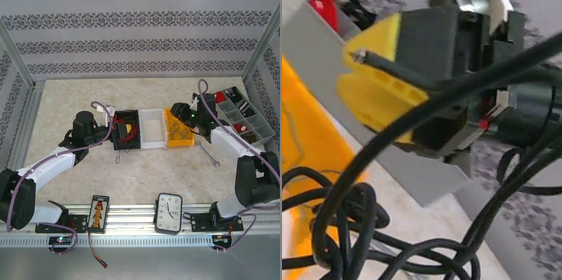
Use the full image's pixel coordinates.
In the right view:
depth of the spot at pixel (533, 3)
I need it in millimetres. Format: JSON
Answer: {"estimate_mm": 688}
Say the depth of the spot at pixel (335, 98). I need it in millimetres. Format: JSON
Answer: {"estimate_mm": 559}
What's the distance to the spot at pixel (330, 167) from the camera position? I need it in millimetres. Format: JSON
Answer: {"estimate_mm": 387}
